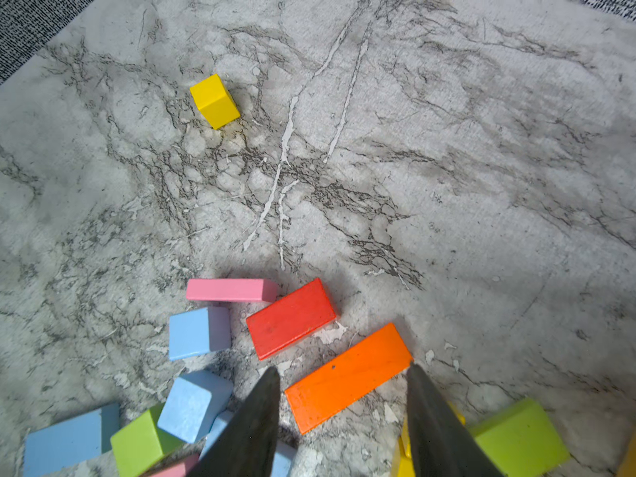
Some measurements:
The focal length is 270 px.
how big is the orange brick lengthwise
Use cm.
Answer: roughly 8.9 cm
